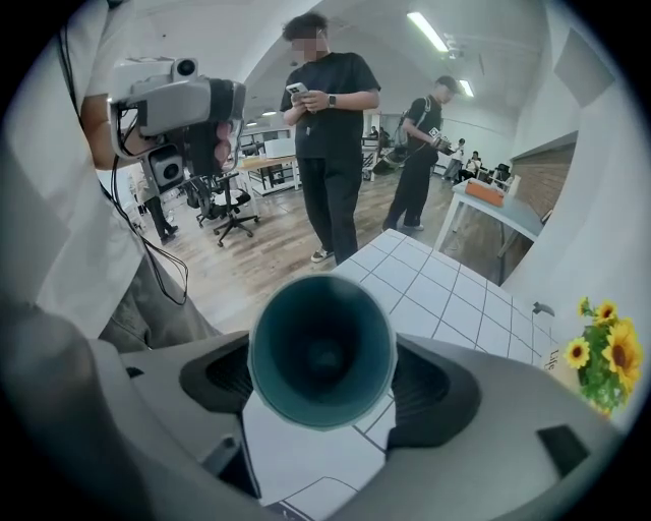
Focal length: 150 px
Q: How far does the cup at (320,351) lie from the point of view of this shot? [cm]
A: approximately 11.3 cm
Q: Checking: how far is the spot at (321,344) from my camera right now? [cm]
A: approximately 11.4 cm
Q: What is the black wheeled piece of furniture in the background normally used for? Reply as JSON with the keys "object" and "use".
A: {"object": "office chair", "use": "sitting at a desk"}
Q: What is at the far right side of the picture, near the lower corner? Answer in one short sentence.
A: It is a bunch of sunflowers with green leaves.
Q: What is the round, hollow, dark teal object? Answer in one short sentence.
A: It is a cup held between the gripper's jaws.
